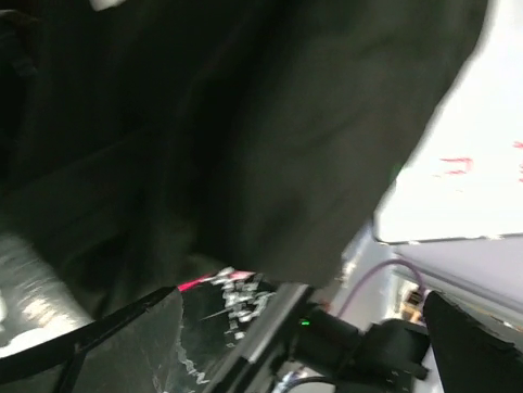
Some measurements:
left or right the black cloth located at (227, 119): Left.
